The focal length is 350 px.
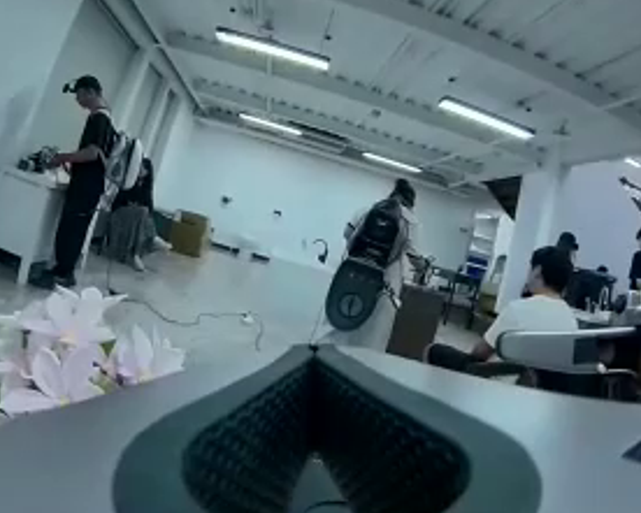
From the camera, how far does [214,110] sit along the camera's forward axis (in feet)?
14.643

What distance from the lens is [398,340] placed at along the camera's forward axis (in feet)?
9.059

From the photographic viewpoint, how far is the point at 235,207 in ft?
15.250

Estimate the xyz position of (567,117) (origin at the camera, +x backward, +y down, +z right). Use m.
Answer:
(-3.328, -1.450, 2.841)

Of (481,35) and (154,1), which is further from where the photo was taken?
(154,1)

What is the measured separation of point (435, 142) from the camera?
4.647 meters

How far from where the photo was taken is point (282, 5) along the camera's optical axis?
104.76 inches

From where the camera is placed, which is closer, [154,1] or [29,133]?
[29,133]

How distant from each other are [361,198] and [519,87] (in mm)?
2512

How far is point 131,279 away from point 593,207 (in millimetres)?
6007

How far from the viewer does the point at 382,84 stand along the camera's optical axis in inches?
153.96

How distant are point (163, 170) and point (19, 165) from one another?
7.443ft

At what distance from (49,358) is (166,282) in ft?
12.076

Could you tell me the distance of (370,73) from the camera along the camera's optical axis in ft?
12.070

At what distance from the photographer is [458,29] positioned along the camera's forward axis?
2299 millimetres

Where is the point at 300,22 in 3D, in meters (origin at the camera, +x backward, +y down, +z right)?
(-2.894, -2.245, -0.180)

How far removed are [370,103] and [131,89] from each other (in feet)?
9.823

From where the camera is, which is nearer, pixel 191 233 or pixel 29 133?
pixel 29 133

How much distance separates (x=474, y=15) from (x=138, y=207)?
3.786 m

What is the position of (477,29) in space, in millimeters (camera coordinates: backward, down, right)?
(-2329, -1781, 1308)

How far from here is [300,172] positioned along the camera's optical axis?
473.5 centimetres

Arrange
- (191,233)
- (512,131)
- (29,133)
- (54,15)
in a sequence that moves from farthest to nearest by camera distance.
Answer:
1. (191,233)
2. (512,131)
3. (29,133)
4. (54,15)

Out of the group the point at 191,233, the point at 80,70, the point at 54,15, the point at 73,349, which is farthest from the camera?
the point at 191,233
